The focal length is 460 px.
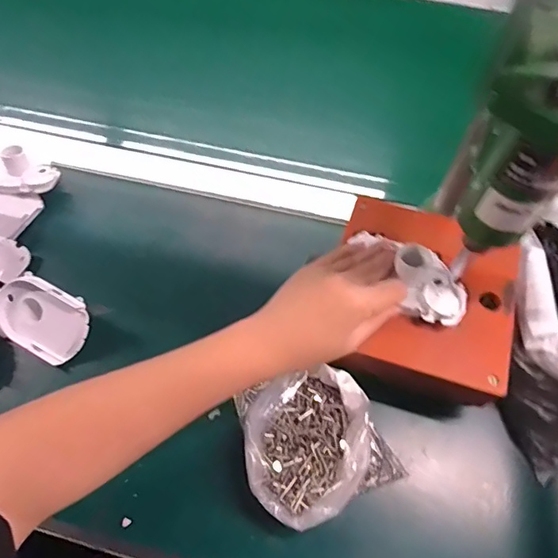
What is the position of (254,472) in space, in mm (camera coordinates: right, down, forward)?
(-18, 146, 351)

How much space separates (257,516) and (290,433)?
73 millimetres

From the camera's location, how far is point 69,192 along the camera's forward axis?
20.47 inches

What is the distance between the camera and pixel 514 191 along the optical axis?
25.3 centimetres

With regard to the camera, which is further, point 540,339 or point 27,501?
point 540,339

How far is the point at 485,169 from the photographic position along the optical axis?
0.869 ft

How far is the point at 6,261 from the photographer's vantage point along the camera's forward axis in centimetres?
46.2

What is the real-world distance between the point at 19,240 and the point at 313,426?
1.157 feet

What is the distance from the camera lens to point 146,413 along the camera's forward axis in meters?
0.309

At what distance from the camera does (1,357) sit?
16.73 inches

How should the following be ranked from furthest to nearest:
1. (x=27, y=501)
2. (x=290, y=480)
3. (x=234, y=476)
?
(x=234, y=476) → (x=290, y=480) → (x=27, y=501)

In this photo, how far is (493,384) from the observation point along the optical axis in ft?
1.149

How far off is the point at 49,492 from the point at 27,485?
0.059 ft

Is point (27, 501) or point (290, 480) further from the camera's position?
point (290, 480)

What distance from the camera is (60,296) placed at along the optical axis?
1.357ft

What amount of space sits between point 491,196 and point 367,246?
0.444ft

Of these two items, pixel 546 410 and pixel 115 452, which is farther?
pixel 546 410

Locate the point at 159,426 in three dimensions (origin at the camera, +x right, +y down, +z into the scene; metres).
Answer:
(-0.081, 0.100, 0.316)

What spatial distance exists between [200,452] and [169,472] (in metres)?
0.029

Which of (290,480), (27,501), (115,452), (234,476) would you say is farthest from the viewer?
(234,476)

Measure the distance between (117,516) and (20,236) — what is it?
0.300 meters

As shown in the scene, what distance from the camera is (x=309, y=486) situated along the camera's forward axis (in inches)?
13.80

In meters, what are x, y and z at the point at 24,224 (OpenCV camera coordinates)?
(-0.272, -0.058, 0.496)
